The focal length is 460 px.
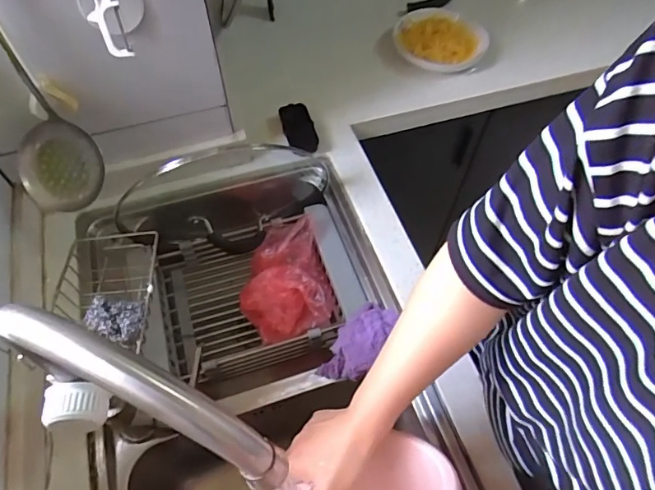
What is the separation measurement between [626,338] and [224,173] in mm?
626

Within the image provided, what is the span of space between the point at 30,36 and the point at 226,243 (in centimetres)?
34.5

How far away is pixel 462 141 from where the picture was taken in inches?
43.28

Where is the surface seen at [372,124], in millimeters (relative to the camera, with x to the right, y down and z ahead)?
(84, -227, 867)

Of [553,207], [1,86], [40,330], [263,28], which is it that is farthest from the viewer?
[263,28]

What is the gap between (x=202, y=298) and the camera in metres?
0.764

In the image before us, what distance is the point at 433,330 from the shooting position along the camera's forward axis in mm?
397

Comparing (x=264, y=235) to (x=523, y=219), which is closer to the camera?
(x=523, y=219)

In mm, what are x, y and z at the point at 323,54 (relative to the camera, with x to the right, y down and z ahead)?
(-9, -441, 1065)

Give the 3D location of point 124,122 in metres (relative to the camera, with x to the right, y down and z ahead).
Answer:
(-0.287, -0.174, 0.651)

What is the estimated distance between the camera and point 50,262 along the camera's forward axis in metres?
0.647

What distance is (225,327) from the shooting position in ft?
2.414

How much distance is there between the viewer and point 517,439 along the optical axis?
45.1 centimetres

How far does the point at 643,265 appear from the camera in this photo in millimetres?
261

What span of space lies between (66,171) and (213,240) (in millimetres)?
210

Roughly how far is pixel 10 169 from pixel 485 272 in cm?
65.9

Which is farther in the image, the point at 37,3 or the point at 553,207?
the point at 37,3

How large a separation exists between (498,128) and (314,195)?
1.775ft

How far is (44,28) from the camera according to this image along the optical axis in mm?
544

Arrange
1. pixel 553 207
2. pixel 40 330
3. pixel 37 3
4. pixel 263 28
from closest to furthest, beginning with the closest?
pixel 40 330
pixel 553 207
pixel 37 3
pixel 263 28

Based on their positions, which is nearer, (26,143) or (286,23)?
(26,143)

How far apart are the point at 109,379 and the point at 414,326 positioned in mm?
251

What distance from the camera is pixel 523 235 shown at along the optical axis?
333mm
